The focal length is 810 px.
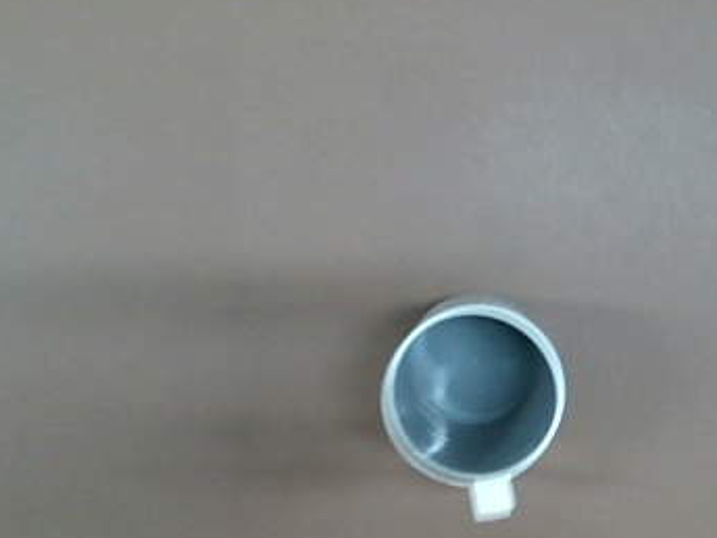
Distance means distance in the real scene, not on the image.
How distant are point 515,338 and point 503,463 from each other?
0.084 meters

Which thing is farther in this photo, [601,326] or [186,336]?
[186,336]

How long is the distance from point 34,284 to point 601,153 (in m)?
0.329

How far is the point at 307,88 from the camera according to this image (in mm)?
458

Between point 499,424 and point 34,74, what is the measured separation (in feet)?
1.053

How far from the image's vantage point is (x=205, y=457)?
0.480 m

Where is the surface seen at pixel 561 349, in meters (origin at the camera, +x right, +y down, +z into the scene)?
(0.115, 0.045, 0.445)

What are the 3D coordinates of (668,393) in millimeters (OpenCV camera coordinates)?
(176, 70, 437)

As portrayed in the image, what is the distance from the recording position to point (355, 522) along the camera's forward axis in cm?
46.9

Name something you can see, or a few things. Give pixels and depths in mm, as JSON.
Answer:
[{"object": "cup", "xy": [474, 397], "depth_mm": 446}]

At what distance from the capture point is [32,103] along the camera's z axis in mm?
482

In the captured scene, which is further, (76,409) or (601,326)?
(76,409)

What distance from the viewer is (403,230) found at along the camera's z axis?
455 mm

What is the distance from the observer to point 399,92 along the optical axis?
45.0 centimetres

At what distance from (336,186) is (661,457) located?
0.790 feet

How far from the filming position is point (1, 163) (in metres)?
0.487

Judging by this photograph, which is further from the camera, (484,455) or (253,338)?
(253,338)

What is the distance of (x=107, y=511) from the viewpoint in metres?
0.491
